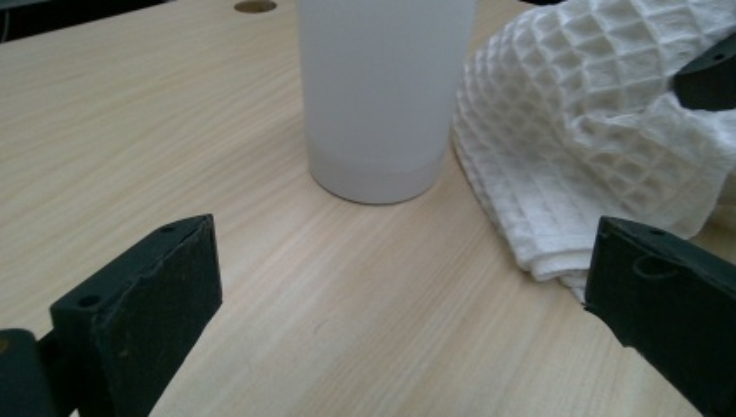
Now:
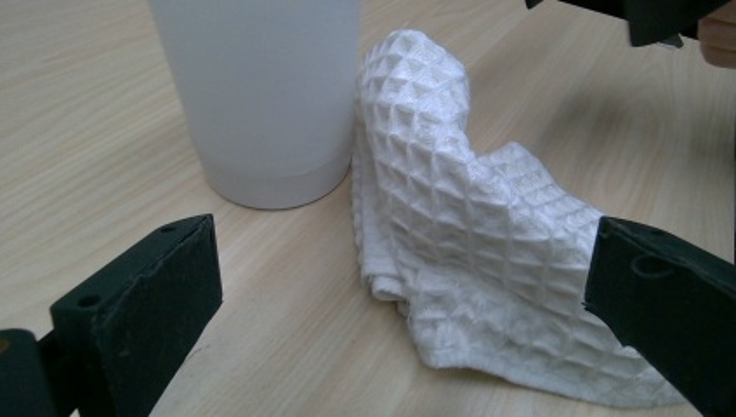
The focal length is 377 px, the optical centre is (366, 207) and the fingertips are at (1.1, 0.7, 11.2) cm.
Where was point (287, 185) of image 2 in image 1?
[393, 181]
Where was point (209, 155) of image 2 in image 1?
[320, 149]
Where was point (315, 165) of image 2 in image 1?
[419, 164]
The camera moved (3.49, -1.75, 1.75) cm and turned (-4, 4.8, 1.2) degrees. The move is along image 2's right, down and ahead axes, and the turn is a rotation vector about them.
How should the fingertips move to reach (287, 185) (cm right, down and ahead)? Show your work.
In image 1: (393, 181)
Lens distortion: small
Without the rotation = (393, 181) rotated by (4, -4.8, -1.2) degrees = (361, 154)
Shift in x = 361 − 287 = 74 px
Pixels from centre = 361 − 366 = -5 px
Depth = (focal length × move right − pixels from centre × move ahead) / shift = (377 × 3.49 − (-5) × 1.75) / 74 = (1315.73 − (-8.75)) / 74 = 1324.48 / 74 = 17.9 cm
Right of the camera = (x − centre x) × depth / focal length = (287 − 366) × 17.9 / 377 = -3.8 cm
Down from the camera = (y − centre y) × depth / focal length = (185 − 207) × 17.9 / 377 = -1.0 cm
From the fingertips = (right, down, depth) − fingertips = (-3.8, -1.0, 17.9) − (1.1, 0.7, 11.2) = (-4.9, -1.7, 6.7) cm
Between the fingers? no
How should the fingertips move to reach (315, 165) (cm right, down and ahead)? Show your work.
In image 1: (419, 164)
Lens distortion: small
Without the rotation = (419, 164) rotated by (4, -4.8, -1.2) degrees = (386, 137)
Shift in x = 386 − 315 = 71 px
Pixels from centre = 386 − 366 = 20 px
Depth = (focal length × move right − pixels from centre × move ahead) / shift = (377 × 3.49 − 20 × 1.75) / 71 = (1315.73 − 35) / 71 = 1280.73 / 71 = 18.0 cm
Right of the camera = (x − centre x) × depth / focal length = (315 − 366) × 18.0 / 377 = -2.4 cm
Down from the camera = (y − centre y) × depth / focal length = (165 − 207) × 18.0 / 377 = -2.0 cm
From the fingertips = (right, down, depth) − fingertips = (-2.4, -2.0, 18.0) − (1.1, 0.7, 11.2) = (-3.5, -2.7, 6.8) cm
Between the fingers? no
